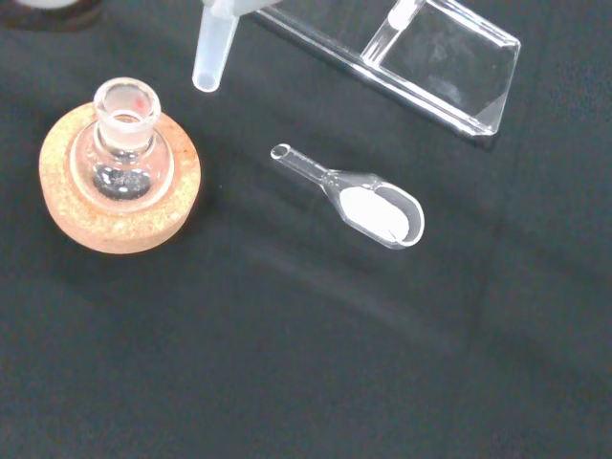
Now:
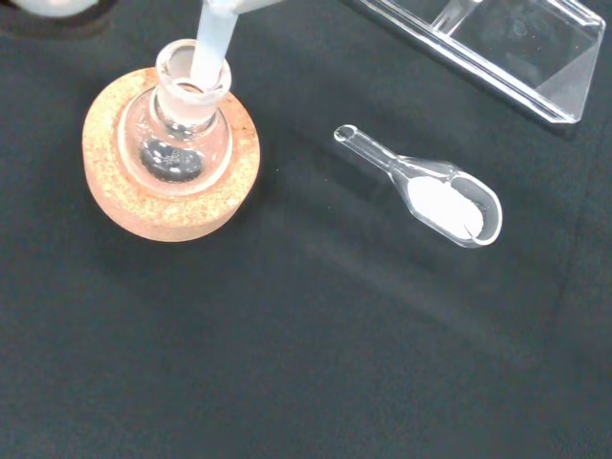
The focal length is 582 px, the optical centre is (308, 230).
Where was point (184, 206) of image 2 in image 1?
[131, 221]
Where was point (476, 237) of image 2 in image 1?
[402, 240]
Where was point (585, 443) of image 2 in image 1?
[507, 420]
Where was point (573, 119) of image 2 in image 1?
[491, 131]
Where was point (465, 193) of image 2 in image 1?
[392, 201]
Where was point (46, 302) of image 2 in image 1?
[11, 311]
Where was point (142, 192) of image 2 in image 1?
[93, 210]
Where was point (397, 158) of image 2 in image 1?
[327, 172]
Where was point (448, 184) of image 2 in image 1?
[373, 193]
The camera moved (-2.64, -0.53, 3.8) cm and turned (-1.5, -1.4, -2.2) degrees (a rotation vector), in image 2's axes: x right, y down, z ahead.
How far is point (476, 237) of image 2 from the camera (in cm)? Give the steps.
Same point in image 1: (402, 240)
Lens distortion: small
Without the rotation = (402, 240) rotated by (1.5, 1.4, 2.2) degrees = (416, 229)
Parallax in x = 416 - 476 = -60 px
Pixels from centre = 416 - 308 = 108 px
Depth = (focal length · move right - pixels from centre · move ahead) / parallax = (582 · (-2.64) - 108 · 3.8) / (-60) = (-1536.48 - 410.4) / (-60) = -1946.88 / (-60) = 32.4 cm
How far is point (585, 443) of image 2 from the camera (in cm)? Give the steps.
Same point in image 1: (507, 420)
Lens distortion: small
Without the rotation = (507, 420) rotated by (1.5, 1.4, 2.2) degrees = (514, 413)
Parallax in x = 514 - 585 = -71 px
Pixels from centre = 514 - 308 = 206 px
Depth = (focal length · move right - pixels from centre · move ahead) / parallax = (582 · (-2.64) - 206 · 3.8) / (-71) = (-1536.48 - 782.8) / (-71) = -2319.28 / (-71) = 32.7 cm
